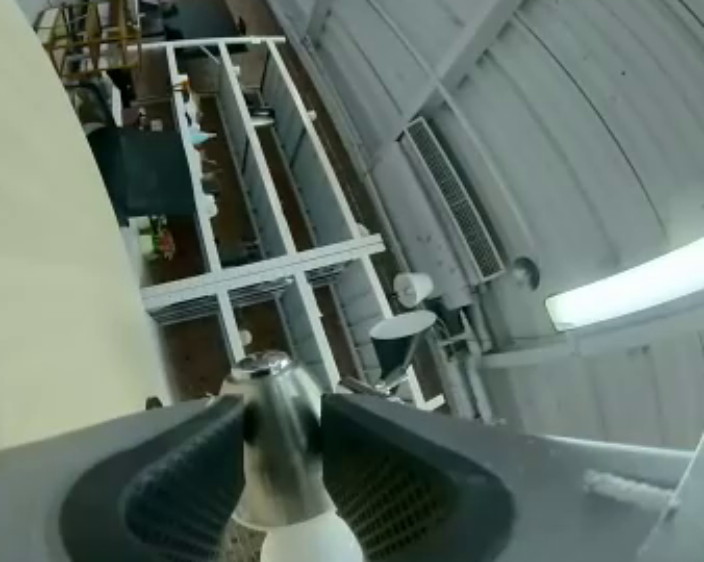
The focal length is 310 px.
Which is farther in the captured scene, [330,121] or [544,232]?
[330,121]

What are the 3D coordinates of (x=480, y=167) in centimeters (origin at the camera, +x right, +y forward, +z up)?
(92.4, 213.0, 77.2)

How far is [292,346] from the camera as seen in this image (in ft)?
6.74

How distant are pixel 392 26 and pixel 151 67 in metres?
2.23

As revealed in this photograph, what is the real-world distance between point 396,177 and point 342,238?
0.83 meters

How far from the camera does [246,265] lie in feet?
5.08

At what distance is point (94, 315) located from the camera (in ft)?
1.07

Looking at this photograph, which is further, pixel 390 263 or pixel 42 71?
pixel 390 263

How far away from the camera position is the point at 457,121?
2.15 metres

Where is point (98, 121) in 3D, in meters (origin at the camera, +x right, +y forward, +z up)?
(-1.724, 1.552, 1.105)

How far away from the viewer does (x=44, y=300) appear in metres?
0.20

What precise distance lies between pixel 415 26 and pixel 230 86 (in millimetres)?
1558

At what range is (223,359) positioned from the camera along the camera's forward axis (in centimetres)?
191.8

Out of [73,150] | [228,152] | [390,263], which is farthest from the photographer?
[390,263]

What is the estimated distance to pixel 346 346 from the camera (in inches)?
89.74

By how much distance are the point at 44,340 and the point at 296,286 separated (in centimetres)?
143.3

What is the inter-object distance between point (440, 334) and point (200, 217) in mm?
1917

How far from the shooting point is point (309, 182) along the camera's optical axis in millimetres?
2163

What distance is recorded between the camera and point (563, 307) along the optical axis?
4.943 ft

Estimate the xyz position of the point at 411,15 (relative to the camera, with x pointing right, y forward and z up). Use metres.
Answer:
(0.584, 2.048, 2.082)

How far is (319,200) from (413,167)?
30.70 inches

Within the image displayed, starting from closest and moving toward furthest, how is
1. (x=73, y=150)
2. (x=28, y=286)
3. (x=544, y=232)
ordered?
1. (x=28, y=286)
2. (x=73, y=150)
3. (x=544, y=232)

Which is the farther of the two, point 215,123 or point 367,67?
point 367,67
